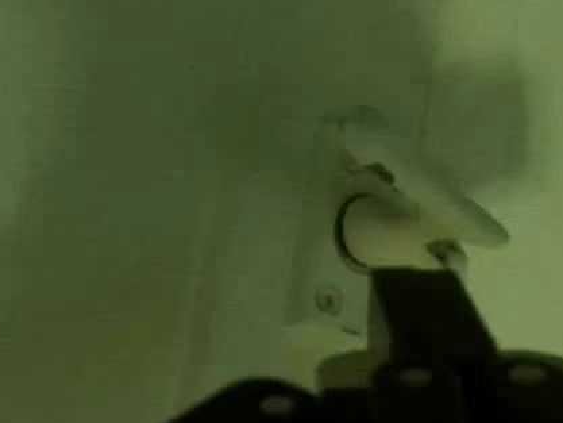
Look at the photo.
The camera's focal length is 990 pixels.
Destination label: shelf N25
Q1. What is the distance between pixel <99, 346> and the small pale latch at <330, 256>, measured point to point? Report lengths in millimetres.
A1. 53

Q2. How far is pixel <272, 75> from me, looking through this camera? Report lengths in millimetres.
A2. 220

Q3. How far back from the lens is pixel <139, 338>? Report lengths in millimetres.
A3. 200

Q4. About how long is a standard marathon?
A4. About 42 kilometres

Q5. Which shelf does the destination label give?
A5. Shelf N25

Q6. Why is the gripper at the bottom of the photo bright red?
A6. It isn't red; it's black.

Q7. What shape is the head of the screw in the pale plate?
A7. Round

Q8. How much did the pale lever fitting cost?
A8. I can't tell its price from a photo.

